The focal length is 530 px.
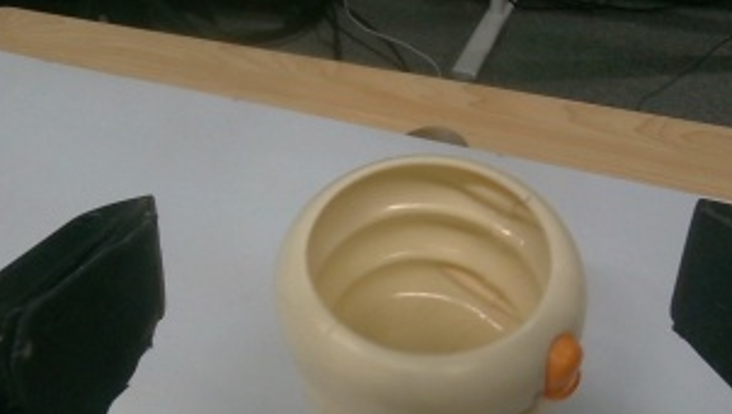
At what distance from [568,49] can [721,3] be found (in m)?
0.582

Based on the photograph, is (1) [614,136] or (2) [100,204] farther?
(1) [614,136]

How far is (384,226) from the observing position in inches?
8.19

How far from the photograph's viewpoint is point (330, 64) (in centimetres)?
46.2

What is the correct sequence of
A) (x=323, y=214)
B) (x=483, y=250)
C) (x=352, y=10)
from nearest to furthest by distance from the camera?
1. (x=323, y=214)
2. (x=483, y=250)
3. (x=352, y=10)

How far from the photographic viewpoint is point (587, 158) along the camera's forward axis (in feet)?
1.184

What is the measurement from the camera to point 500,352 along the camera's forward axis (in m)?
0.148

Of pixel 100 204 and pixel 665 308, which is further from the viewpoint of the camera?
pixel 100 204

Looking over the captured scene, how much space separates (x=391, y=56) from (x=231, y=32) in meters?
0.500

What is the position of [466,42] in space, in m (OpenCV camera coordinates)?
(0.315, -0.517, 1.632)

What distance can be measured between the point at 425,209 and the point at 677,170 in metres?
0.230

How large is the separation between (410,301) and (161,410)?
0.415 feet

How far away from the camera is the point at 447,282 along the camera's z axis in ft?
0.701

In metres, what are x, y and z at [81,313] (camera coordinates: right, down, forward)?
(-0.035, 0.013, 0.066)

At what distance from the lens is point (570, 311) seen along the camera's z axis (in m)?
0.156

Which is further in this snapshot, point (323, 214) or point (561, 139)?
point (561, 139)

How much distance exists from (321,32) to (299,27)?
73 mm

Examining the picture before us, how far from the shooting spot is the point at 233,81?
45.5cm

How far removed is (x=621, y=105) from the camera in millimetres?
1359

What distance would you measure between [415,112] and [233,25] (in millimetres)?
1386

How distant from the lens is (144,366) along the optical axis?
10.09 inches

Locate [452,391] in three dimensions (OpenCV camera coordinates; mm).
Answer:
(24, 52, 150)

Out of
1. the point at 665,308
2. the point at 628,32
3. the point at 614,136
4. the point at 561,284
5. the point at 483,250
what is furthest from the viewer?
the point at 628,32
